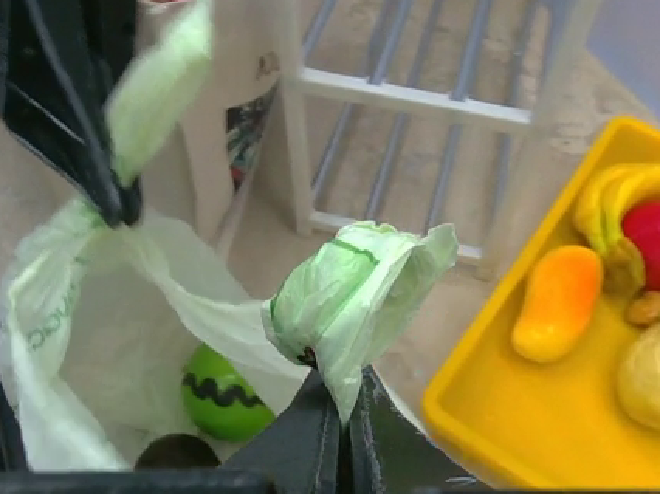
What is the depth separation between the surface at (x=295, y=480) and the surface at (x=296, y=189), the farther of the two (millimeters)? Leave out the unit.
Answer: 458
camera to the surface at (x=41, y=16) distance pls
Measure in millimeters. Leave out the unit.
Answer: 245
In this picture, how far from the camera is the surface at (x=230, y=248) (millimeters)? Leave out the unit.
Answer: 577
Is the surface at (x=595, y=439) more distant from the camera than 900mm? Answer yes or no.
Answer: no
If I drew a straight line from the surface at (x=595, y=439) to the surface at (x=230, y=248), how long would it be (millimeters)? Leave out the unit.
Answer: 358
